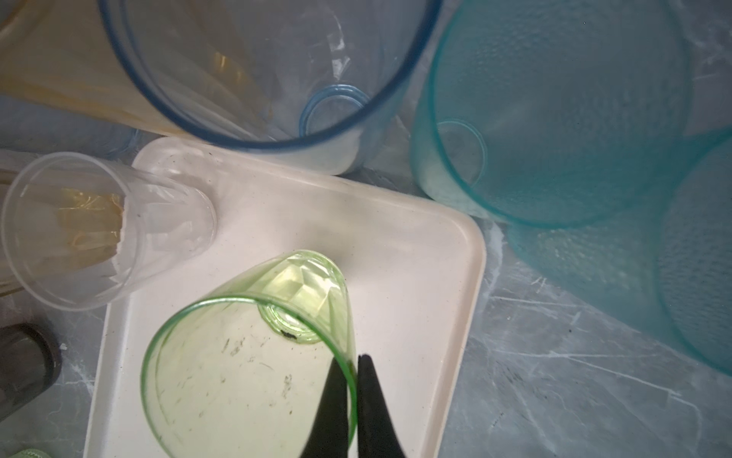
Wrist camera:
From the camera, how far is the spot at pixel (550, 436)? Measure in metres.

about 0.199 metres

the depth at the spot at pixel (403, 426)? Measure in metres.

about 0.202 metres

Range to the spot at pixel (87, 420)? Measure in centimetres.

about 22.1 centimetres

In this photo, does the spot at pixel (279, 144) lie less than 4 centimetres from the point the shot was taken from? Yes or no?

no

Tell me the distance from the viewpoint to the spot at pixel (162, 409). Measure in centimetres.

about 9.3 centimetres

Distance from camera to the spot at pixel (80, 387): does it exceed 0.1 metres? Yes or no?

yes

